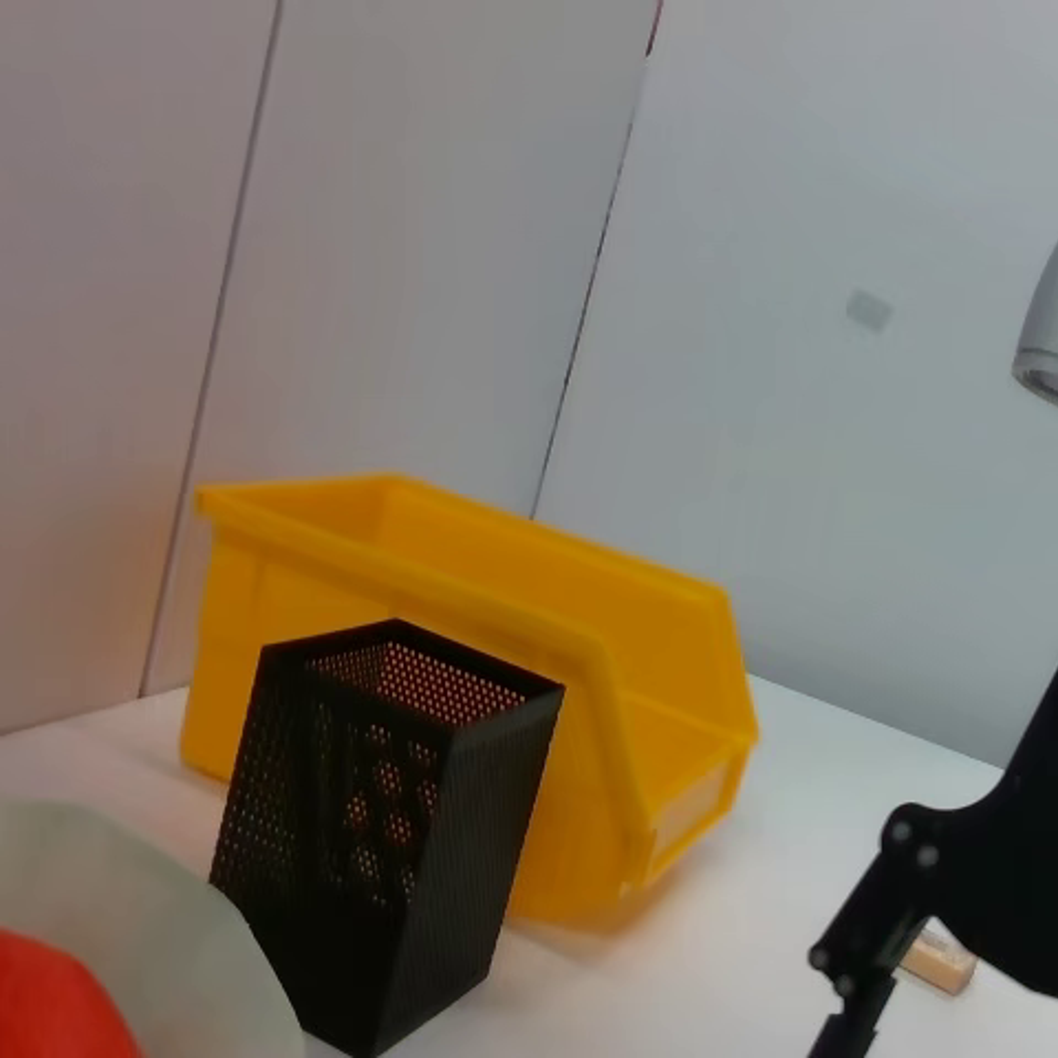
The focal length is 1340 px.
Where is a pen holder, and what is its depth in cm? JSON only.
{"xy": [393, 743], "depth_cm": 39.3}
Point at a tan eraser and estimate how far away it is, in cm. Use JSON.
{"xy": [937, 959], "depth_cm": 55.7}
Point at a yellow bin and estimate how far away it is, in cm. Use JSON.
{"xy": [316, 556], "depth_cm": 51.6}
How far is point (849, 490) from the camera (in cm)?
95.5
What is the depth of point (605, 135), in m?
0.92
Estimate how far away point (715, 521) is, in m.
0.98
